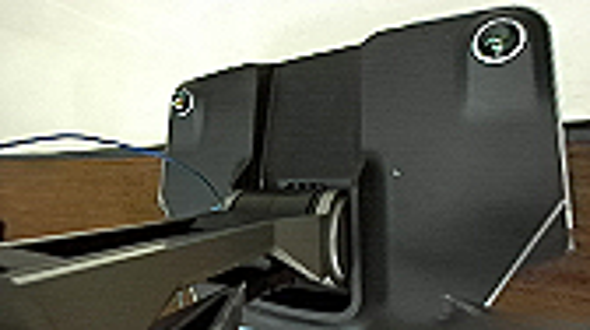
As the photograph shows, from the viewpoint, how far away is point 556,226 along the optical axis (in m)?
0.345

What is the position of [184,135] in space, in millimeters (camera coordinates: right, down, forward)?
(-222, -60, 642)

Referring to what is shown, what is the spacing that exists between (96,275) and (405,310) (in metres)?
0.356

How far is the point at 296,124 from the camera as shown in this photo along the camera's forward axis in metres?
0.558

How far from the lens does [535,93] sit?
367 millimetres

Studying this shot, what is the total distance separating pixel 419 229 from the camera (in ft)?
1.317

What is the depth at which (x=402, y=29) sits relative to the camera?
44.5 centimetres

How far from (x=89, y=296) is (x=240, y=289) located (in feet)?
0.279

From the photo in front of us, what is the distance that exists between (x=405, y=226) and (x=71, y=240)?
354mm

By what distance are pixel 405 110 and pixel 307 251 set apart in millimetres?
233

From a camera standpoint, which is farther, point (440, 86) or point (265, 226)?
point (440, 86)

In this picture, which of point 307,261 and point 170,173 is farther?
point 170,173

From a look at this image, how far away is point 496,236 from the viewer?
36.6 cm

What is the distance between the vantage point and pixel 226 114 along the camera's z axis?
59.5cm

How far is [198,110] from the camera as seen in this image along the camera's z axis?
63.1 centimetres

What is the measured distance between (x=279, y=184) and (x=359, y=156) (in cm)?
16.3

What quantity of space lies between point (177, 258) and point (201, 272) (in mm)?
26

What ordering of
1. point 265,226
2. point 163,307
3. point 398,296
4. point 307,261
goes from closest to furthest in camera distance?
1. point 163,307
2. point 265,226
3. point 307,261
4. point 398,296

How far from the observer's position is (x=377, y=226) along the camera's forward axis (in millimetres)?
421

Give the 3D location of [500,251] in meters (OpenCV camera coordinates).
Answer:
(0.235, 0.098, 0.362)

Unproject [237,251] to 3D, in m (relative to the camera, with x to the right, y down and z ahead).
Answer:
(-0.047, 0.071, 0.259)

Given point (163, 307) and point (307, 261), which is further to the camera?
point (307, 261)

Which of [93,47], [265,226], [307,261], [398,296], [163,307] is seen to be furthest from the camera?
[93,47]
